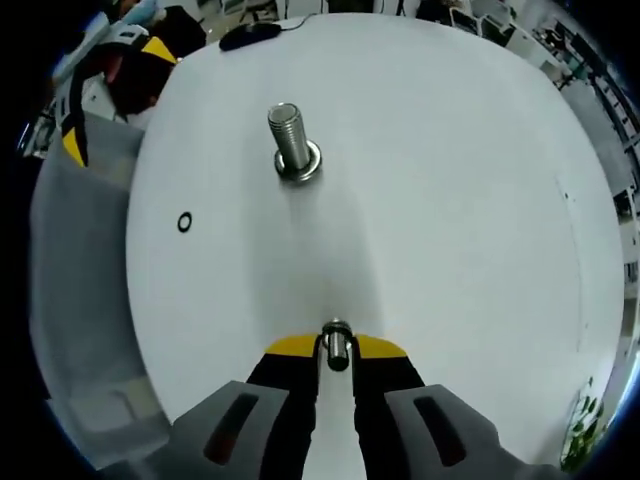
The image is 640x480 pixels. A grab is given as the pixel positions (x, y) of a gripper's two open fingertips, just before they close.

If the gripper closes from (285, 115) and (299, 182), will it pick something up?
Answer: Yes

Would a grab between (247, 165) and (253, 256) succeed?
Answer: No

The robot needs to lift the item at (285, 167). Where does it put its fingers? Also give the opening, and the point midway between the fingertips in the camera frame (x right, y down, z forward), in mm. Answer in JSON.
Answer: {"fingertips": [[263, 155], [323, 137]], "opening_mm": 41, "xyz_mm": [-22, -64, 126]}

